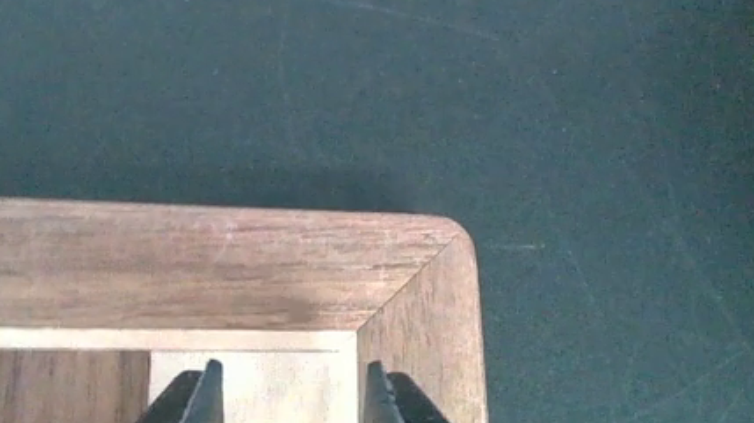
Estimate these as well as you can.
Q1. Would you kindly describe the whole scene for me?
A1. A corner of a wooden board with a brown, rounded frame and a pale inner strip lies at the lower left, with parts of a light and a darker square visible. The surface around it is dark greenish-grey with faint scratches and specks. Two dark gripper tips reach in from the bottom edge.

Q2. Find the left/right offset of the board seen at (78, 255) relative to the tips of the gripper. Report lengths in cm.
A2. 3.5 to the left

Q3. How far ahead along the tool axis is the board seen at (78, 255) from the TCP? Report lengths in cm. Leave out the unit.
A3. 2.1

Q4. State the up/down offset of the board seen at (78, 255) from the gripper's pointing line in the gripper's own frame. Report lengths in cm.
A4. 1.1 up

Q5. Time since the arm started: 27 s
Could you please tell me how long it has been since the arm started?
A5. It has been 27 seconds since the arm started.

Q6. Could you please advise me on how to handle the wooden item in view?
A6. Please grip it gently by its edge and keep it level so the wood isn't scratched.

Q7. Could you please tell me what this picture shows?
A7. It shows the corner of a wooden board with light and dark squares on a dark surface, with two black gripper fingertips at the bottom edge.

